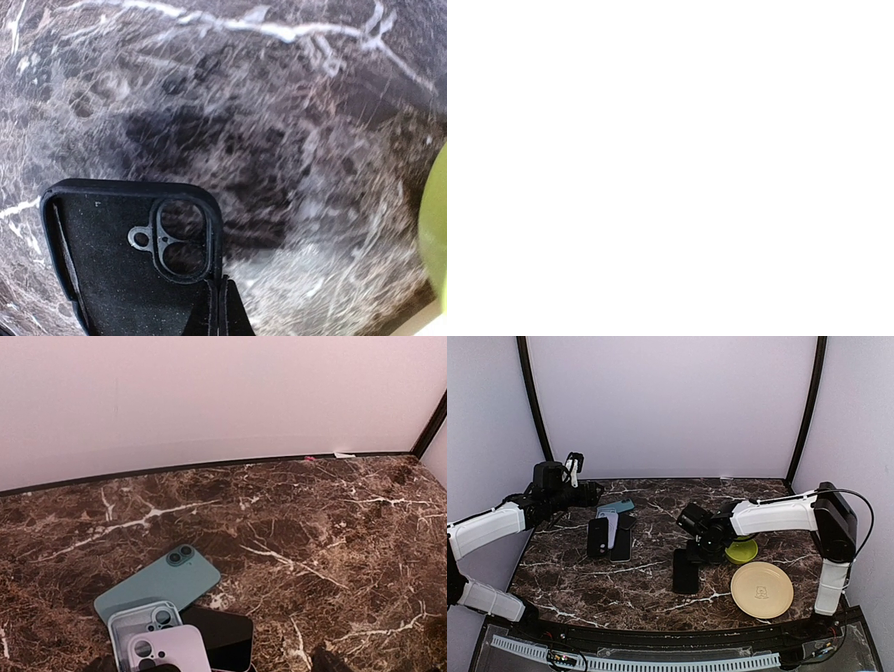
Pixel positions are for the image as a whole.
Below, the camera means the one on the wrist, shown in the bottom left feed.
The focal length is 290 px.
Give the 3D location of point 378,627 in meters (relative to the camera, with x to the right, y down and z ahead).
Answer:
(0.219, 0.169, 0.347)

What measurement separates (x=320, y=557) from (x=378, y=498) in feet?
0.78

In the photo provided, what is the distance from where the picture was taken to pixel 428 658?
1.044 ft

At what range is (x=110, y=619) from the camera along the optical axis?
0.27m

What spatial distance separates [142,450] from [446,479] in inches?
32.98

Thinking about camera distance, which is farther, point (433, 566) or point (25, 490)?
point (433, 566)

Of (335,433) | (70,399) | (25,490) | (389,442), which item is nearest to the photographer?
(70,399)

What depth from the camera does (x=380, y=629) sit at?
1.136ft

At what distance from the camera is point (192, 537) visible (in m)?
0.40

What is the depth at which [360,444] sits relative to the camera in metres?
0.67

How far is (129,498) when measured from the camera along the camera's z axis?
1.412ft

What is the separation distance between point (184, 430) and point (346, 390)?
0.33m

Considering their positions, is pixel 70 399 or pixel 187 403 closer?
pixel 70 399

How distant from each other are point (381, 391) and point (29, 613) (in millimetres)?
752

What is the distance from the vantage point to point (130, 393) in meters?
0.39

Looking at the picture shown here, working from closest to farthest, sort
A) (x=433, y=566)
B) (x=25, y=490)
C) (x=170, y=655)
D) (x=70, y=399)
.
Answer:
1. (x=170, y=655)
2. (x=70, y=399)
3. (x=25, y=490)
4. (x=433, y=566)

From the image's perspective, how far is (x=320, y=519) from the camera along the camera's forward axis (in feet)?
1.55

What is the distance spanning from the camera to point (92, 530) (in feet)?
1.24

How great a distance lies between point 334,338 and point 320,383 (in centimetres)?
9.2

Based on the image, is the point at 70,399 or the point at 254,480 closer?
the point at 70,399

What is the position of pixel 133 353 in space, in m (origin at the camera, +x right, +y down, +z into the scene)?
(-0.120, -0.205, 0.351)

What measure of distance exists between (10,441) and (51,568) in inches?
8.30

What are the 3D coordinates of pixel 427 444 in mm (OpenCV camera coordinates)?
(630, -188, 746)
